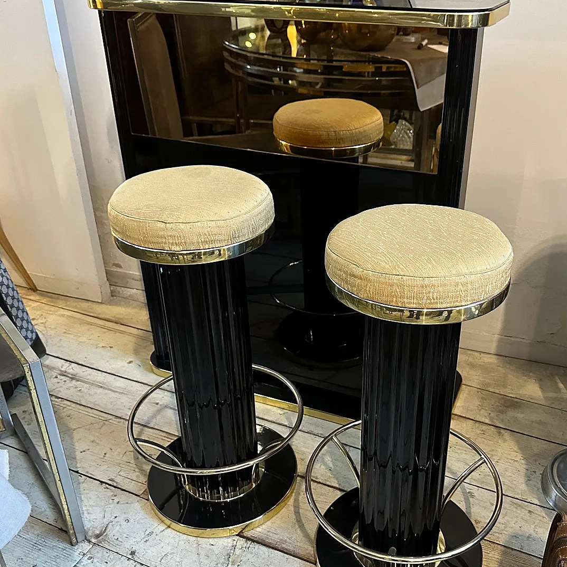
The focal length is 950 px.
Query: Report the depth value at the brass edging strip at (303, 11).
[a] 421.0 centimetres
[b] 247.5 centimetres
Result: b
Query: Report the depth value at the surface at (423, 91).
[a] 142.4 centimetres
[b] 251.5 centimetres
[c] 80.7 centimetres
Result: b
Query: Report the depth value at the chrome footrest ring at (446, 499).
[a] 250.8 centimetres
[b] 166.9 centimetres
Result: a
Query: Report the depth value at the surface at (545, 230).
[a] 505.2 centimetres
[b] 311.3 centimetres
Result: b
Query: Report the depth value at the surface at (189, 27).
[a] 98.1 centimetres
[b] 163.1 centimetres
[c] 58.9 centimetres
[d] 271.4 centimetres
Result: d
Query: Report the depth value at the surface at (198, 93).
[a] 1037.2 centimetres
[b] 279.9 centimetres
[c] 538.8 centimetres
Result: b
